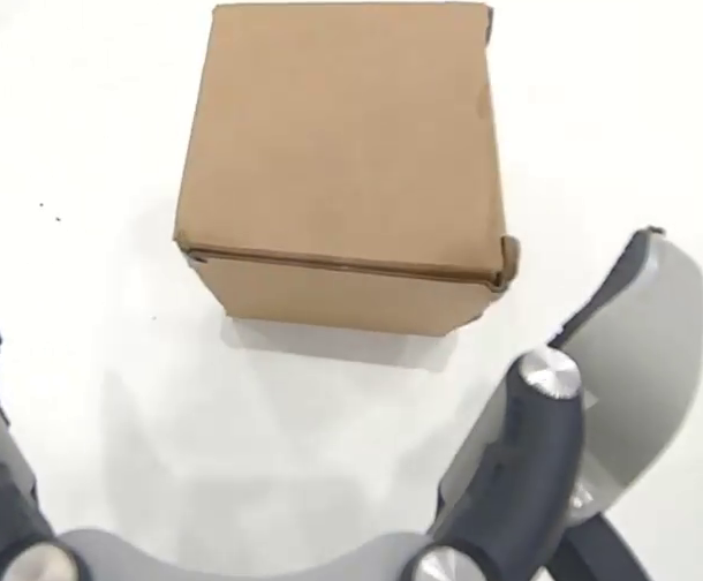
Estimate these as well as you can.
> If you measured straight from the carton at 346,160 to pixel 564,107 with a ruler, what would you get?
142 mm.
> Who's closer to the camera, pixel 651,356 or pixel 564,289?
Pixel 651,356.
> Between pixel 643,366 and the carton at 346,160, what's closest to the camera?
Pixel 643,366.
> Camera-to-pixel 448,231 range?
138 mm.
